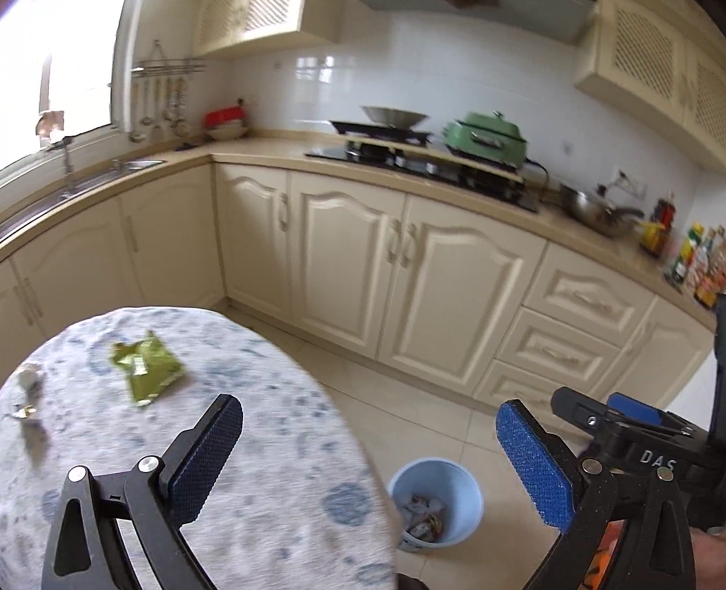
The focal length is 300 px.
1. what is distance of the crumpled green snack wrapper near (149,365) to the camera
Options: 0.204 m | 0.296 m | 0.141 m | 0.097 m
0.296 m
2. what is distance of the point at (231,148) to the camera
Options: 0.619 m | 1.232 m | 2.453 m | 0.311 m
1.232 m
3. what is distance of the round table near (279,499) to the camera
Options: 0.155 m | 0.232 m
0.232 m
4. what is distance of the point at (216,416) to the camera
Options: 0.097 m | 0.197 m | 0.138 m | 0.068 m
0.097 m
